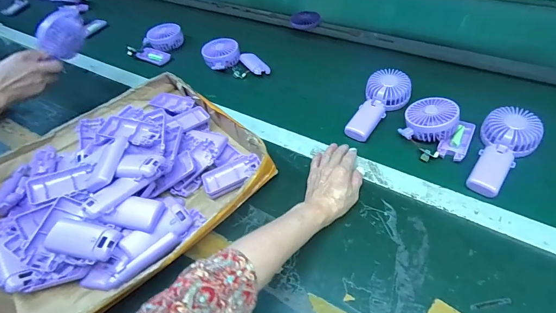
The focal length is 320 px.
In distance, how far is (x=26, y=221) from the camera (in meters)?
0.472

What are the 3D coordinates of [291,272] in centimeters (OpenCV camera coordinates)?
(2.0, 15.8, 43.9)

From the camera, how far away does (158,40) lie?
36.37 inches

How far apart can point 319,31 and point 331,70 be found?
0.521 feet

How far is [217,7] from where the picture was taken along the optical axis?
1.058m

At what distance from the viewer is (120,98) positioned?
27.88 inches

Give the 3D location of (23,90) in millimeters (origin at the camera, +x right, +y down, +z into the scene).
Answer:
(-497, -131, 675)

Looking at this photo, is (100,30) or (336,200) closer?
(336,200)

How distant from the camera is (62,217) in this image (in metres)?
0.474

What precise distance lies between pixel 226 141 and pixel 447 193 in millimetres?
386

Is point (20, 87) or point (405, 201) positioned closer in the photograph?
point (405, 201)

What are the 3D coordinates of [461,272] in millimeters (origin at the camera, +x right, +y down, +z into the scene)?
(243, 152, 401)

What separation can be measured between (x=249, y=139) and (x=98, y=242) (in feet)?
0.826

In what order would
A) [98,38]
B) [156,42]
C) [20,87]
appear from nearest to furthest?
[20,87] → [156,42] → [98,38]

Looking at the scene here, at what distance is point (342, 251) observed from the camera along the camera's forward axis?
1.458ft

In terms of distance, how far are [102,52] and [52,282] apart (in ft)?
2.662

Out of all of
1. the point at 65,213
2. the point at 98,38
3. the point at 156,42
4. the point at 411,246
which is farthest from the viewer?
the point at 98,38

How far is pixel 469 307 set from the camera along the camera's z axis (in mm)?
372

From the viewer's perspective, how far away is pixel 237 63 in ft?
2.657

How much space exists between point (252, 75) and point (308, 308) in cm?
54.9

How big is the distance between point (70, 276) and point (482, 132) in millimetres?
673

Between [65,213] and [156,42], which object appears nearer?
[65,213]

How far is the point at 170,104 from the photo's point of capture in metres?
0.691
